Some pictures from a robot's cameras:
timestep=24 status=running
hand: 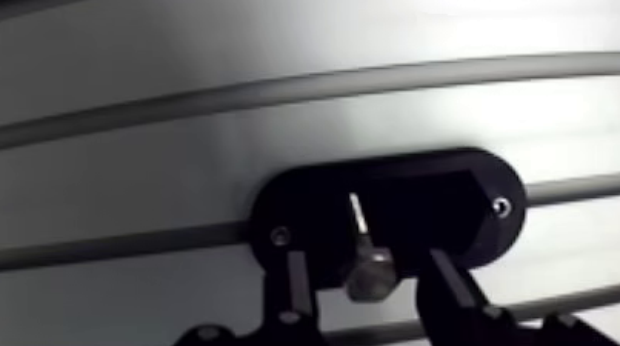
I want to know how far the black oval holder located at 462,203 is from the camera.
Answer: 207 millimetres
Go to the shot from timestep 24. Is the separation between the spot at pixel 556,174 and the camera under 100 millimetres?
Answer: No
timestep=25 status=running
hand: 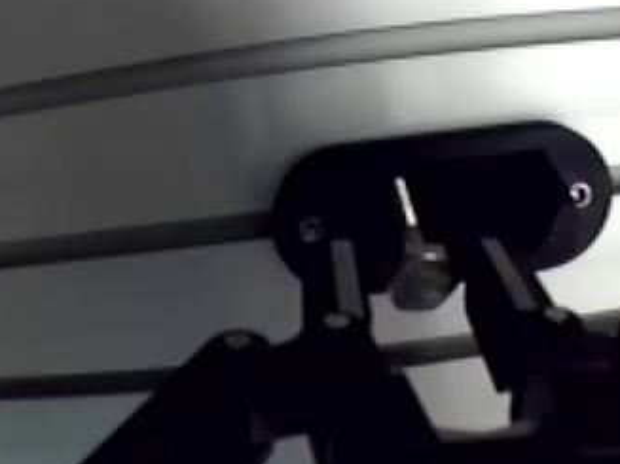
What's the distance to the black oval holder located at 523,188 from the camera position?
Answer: 204 millimetres
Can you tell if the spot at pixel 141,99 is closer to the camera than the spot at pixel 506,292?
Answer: No
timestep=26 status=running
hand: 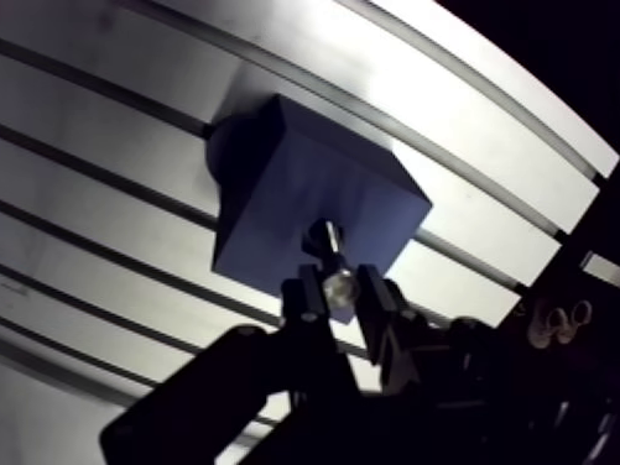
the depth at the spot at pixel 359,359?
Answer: 346 millimetres
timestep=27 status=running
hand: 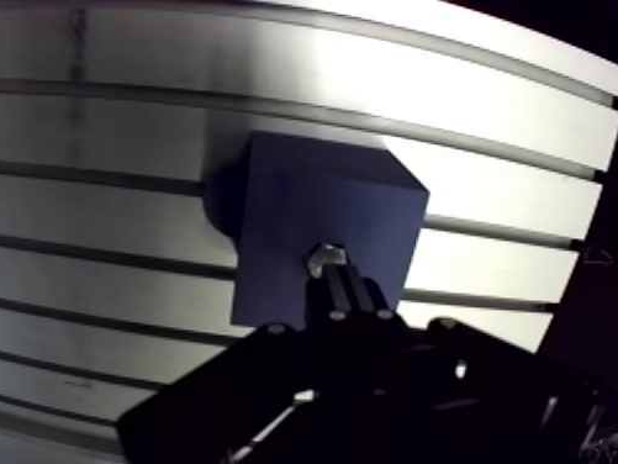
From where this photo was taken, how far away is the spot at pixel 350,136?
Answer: 249 millimetres
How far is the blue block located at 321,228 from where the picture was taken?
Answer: 192 millimetres
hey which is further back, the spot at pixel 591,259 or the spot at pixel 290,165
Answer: The spot at pixel 591,259
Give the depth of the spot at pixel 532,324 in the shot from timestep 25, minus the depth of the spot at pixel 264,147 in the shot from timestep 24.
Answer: -74 millimetres
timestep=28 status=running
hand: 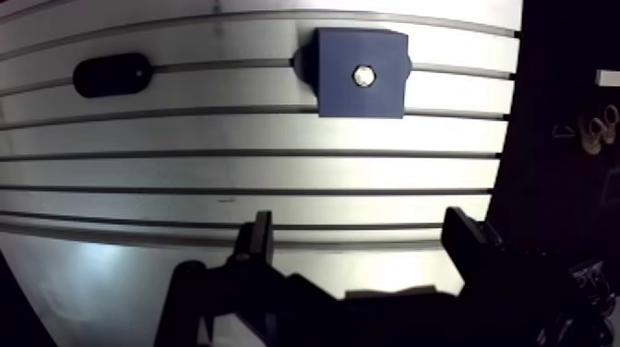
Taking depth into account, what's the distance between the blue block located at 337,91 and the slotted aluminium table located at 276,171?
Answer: 143 millimetres
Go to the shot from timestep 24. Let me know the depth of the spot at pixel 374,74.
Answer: 215 millimetres
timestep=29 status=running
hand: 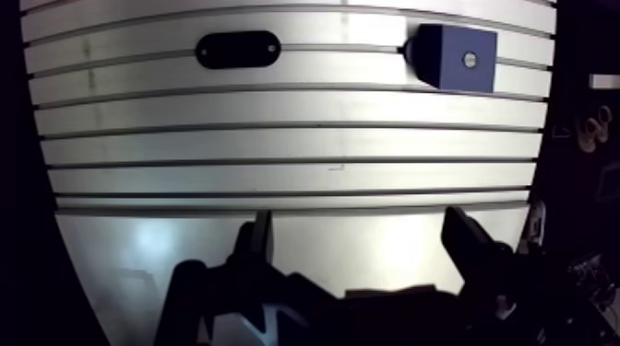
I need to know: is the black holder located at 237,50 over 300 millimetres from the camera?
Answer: Yes
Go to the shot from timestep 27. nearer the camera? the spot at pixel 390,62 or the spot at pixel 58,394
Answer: The spot at pixel 390,62
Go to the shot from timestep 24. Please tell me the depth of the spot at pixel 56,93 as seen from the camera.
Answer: 204 millimetres
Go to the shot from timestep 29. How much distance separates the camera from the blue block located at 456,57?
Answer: 348 millimetres
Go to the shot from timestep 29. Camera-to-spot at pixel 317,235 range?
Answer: 507 millimetres
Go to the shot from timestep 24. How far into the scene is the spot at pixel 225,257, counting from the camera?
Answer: 220 millimetres
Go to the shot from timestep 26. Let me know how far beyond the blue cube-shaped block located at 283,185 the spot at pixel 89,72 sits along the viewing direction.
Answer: 31 millimetres
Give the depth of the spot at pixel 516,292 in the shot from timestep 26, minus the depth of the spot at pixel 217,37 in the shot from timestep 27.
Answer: 112 millimetres
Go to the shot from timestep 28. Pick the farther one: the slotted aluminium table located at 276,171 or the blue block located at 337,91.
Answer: The slotted aluminium table
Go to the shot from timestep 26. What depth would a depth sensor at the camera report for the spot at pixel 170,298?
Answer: 301 millimetres
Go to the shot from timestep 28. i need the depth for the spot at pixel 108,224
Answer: 445 millimetres
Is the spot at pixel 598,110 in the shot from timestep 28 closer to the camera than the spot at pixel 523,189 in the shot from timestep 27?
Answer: No
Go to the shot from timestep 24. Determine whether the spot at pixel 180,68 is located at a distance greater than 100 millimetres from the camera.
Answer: Yes
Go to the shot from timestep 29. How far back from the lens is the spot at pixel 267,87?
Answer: 437 millimetres
